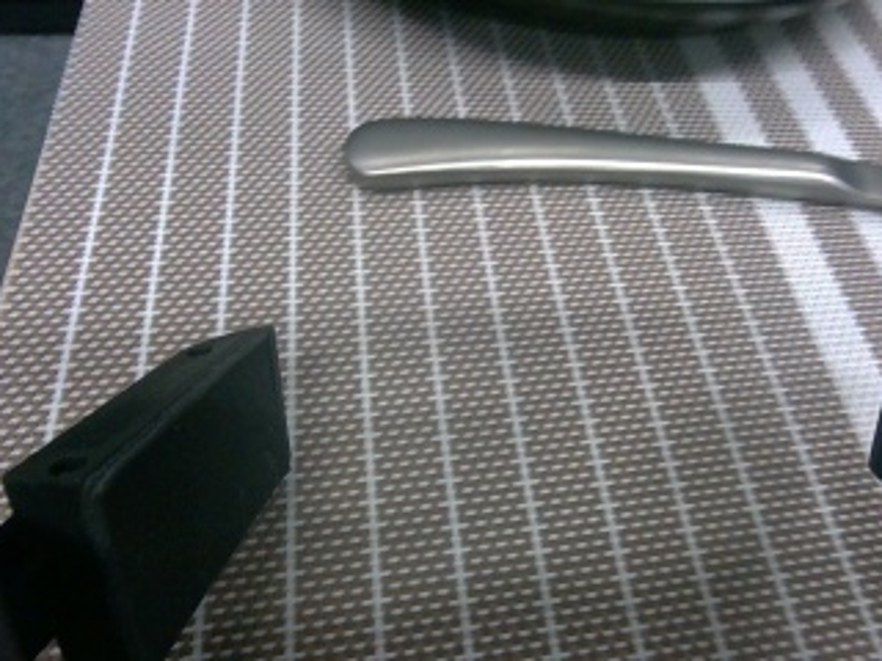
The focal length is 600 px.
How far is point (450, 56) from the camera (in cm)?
15.2
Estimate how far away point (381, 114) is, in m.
0.14
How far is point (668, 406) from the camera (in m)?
0.11
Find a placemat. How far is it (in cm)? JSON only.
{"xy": [585, 356], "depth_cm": 11.4}
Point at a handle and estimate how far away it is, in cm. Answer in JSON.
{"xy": [403, 152], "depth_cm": 12.8}
